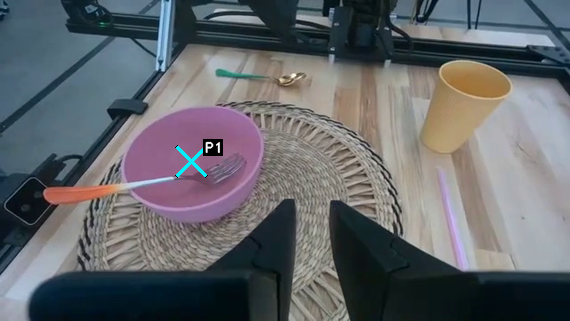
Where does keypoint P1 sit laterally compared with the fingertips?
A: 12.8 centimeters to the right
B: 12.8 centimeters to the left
B
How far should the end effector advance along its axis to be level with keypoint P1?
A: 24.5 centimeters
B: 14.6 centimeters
A
